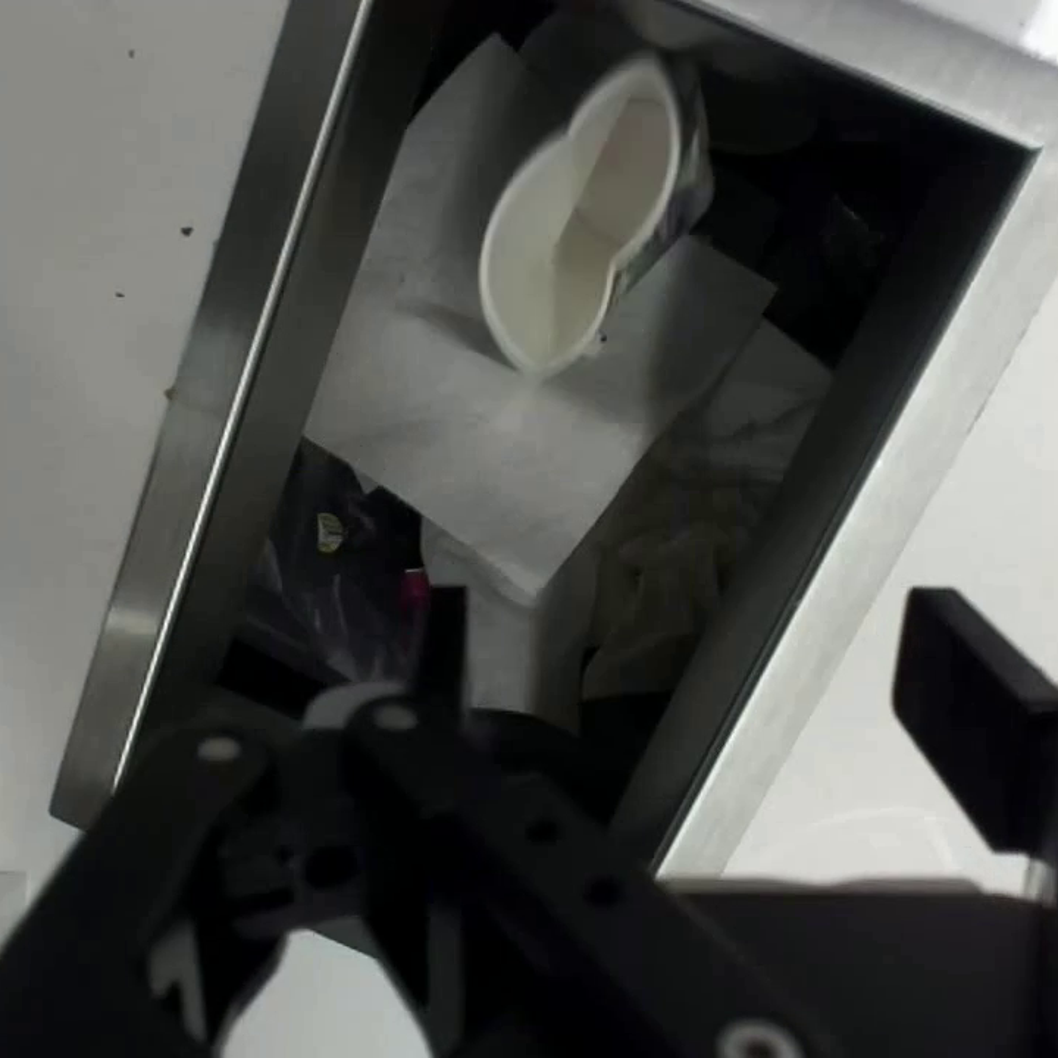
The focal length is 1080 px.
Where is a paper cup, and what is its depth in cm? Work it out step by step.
Pixel: (553, 278)
Opposite edges: (525, 156), (658, 261)
Size in the image = sqrt((658 - 525)**2 + (261 - 156)**2) = 169 px
Actual size ~ 6.2 cm
Depth = focal length * actual size / size in the image = 1080 * 6.2 / 169 = 39.6 cm
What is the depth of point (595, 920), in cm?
8.3
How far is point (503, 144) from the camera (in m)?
0.406
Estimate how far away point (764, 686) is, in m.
0.284
